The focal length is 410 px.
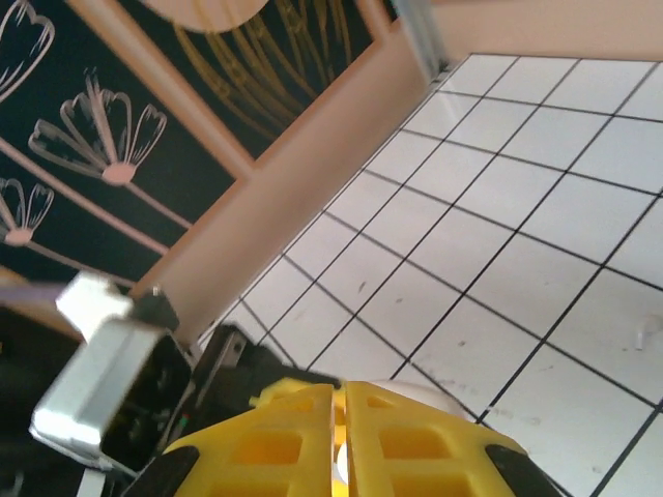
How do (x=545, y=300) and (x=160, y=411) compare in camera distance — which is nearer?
(x=160, y=411)

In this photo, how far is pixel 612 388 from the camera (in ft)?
1.15

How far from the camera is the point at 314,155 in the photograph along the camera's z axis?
0.74 m

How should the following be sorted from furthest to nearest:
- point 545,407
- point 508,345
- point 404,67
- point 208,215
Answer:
point 404,67
point 208,215
point 508,345
point 545,407

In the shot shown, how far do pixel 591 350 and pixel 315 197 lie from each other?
0.49 m

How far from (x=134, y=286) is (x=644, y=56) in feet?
2.61

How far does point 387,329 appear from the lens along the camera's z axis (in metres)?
0.50

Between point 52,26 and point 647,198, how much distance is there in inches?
27.38

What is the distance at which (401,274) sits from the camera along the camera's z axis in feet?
1.76

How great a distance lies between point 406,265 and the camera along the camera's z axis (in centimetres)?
54.0

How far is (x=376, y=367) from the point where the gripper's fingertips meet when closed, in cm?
40.0

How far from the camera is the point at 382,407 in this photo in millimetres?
78

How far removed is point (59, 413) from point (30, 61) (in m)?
0.53

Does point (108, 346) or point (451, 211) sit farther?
point (451, 211)

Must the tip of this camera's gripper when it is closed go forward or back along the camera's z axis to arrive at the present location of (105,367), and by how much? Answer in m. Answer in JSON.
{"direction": "forward", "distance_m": 0.035}

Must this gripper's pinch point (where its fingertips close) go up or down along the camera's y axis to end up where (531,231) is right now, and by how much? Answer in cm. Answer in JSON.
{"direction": "up", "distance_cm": 5.9}

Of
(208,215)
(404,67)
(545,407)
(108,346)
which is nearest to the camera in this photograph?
(108,346)

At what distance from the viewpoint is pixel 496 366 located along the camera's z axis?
409mm

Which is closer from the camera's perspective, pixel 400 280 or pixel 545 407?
pixel 545 407

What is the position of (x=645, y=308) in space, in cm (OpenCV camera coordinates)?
(28.9, 5.1, 37.2)

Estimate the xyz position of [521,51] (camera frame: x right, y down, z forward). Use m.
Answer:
(0.311, -0.329, 0.662)

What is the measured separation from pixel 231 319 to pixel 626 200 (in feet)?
1.81

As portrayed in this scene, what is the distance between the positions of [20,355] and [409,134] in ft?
2.24

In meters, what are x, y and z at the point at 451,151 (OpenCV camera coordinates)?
(0.182, -0.154, 0.621)

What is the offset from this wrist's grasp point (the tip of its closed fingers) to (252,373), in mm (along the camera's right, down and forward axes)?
(-38, 21, 94)

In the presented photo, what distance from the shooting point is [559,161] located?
0.51 metres

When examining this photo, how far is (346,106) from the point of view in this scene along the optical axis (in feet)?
2.43
